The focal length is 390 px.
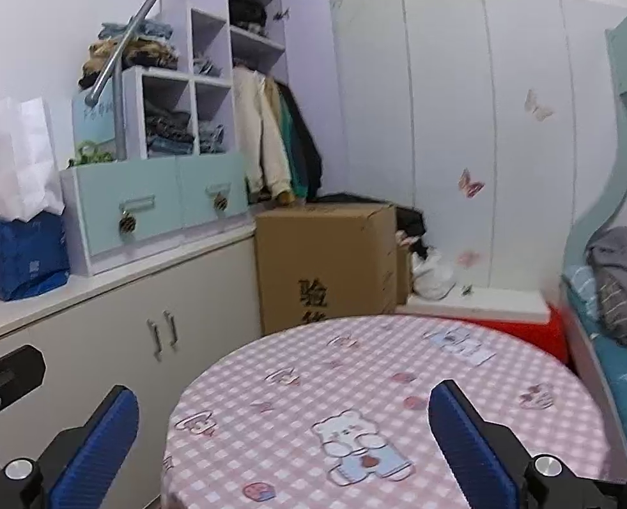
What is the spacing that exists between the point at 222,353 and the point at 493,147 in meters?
1.476

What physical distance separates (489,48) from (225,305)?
1.634m

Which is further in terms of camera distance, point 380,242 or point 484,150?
point 484,150

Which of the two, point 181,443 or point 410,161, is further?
point 410,161

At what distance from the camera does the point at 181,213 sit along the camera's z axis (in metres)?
1.227

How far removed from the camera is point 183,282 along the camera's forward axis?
1110 millimetres

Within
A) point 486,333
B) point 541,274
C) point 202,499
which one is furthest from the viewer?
point 541,274

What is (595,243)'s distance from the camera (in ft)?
4.753

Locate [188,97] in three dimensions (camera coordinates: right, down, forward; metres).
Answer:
(-0.428, -0.558, 1.256)

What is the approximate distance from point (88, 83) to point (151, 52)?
0.274 meters

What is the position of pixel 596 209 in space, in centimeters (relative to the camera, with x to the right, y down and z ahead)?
(132.6, -23.2, 149.1)

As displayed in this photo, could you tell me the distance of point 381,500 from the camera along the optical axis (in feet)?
1.029

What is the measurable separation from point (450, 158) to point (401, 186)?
0.285 meters

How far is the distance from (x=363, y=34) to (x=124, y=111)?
128.0 centimetres

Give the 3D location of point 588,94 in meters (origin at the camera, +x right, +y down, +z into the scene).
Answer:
(1.295, -0.763, 1.395)

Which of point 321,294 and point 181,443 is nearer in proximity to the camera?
point 181,443

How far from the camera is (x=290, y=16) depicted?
70.04 inches

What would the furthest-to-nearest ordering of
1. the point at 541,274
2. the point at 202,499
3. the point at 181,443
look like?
1. the point at 541,274
2. the point at 181,443
3. the point at 202,499

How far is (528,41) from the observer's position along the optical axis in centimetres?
145.4

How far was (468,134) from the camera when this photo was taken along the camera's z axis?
5.559ft

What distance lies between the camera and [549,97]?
1.487 metres

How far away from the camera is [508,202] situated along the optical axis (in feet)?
5.548

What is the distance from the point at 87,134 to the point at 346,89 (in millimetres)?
1247
